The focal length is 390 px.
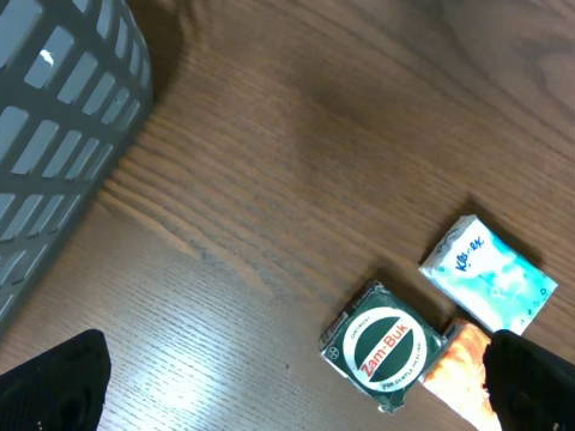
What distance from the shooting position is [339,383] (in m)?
0.28

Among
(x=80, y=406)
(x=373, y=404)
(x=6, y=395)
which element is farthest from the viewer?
(x=373, y=404)

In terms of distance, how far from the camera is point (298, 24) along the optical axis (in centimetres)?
29.1

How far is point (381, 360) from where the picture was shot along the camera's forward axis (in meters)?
0.26

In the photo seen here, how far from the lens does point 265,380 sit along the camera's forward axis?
28.4 cm

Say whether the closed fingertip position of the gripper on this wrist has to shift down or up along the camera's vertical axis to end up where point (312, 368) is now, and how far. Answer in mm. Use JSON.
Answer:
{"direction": "down", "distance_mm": 78}

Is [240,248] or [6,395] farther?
[240,248]

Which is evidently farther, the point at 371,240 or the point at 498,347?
the point at 371,240

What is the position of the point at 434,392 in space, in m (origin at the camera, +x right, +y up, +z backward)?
(0.099, -0.119, -0.259)

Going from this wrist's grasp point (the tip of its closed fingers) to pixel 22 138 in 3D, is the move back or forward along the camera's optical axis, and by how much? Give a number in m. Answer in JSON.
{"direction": "forward", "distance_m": 0.066}

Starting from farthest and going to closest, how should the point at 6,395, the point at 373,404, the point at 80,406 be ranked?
the point at 373,404 > the point at 80,406 > the point at 6,395

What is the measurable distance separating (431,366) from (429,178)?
13.3 centimetres

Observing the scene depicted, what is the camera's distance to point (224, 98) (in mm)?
289

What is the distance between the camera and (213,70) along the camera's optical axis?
290 millimetres

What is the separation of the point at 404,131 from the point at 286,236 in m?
0.12

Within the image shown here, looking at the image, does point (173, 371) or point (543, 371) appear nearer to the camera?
point (543, 371)

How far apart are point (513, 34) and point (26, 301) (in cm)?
41.4

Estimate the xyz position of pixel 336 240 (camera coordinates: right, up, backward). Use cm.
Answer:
(3.6, -1.8, -28.7)

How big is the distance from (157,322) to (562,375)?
0.26 metres

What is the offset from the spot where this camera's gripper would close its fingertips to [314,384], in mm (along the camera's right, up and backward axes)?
(19, -90, -188)

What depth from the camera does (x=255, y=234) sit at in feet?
0.94

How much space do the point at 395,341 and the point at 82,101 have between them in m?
0.23

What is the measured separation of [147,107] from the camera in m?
0.28

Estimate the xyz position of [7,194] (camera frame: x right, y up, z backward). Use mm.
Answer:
(-126, 9, -176)

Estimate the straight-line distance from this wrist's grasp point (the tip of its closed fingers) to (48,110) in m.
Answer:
0.15

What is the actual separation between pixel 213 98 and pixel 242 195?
0.247ft

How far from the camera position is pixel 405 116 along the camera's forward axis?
289 millimetres
